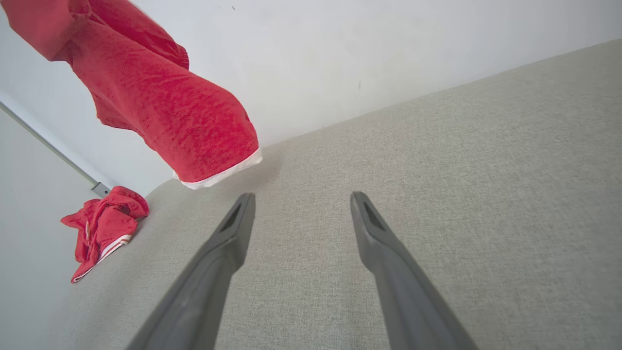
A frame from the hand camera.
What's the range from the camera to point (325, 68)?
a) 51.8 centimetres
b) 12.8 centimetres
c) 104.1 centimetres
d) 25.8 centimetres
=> a
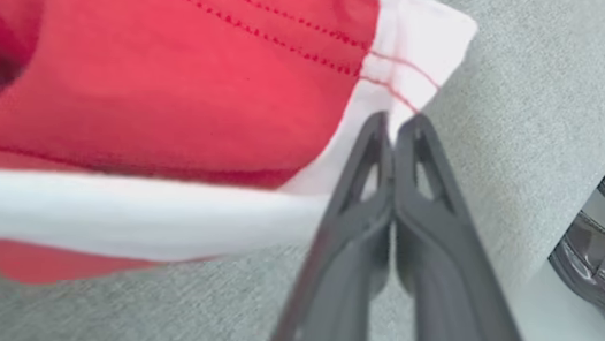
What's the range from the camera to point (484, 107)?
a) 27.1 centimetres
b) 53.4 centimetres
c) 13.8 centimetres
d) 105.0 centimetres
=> a
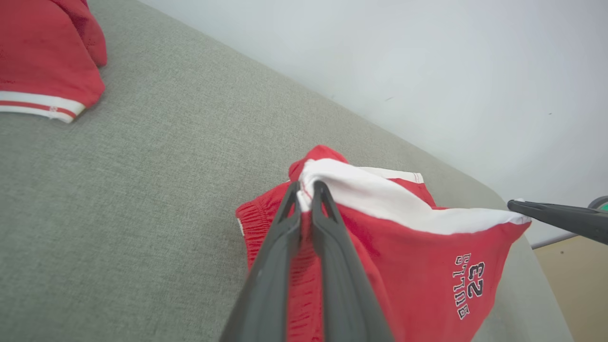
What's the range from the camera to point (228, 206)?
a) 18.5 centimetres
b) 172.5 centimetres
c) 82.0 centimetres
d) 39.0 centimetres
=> a
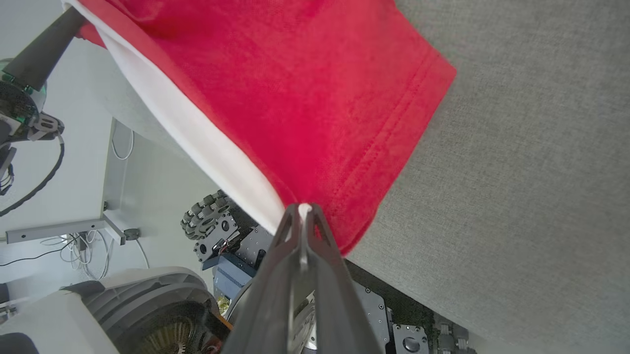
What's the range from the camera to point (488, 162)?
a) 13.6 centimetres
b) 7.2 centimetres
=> a
